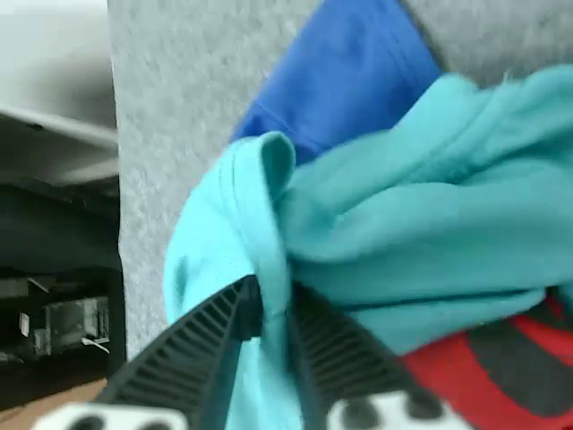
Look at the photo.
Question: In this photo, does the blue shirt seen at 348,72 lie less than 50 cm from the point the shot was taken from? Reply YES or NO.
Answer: YES

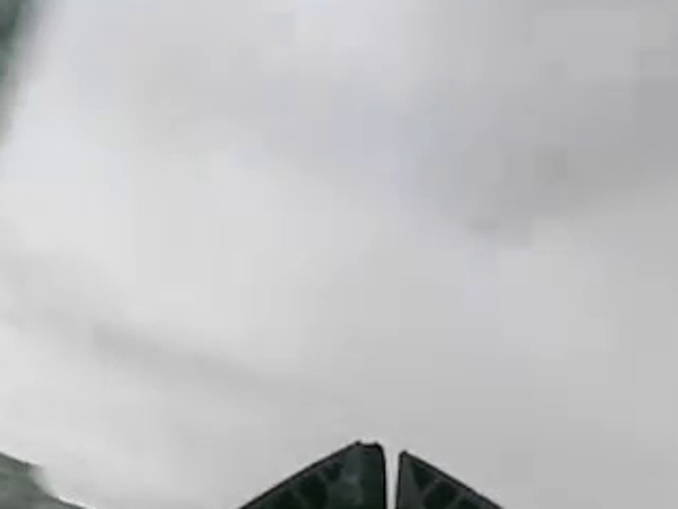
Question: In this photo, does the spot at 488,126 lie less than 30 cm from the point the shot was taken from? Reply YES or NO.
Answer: YES

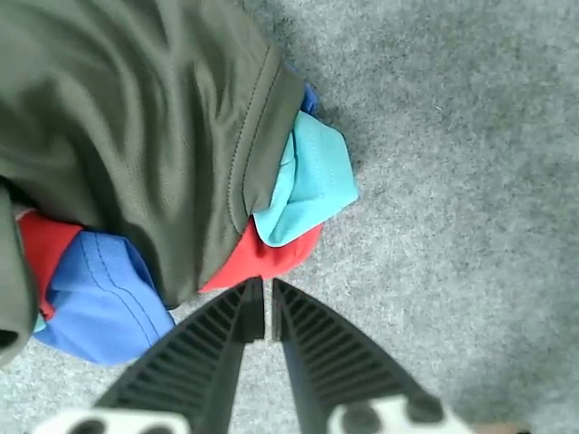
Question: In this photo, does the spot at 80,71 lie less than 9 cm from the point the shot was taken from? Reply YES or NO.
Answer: NO

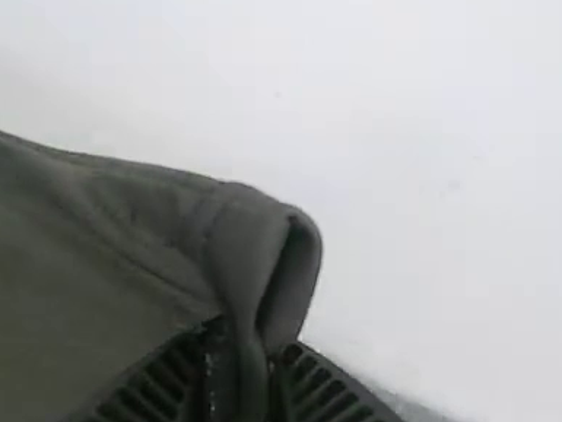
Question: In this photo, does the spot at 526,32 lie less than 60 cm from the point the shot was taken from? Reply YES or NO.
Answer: YES

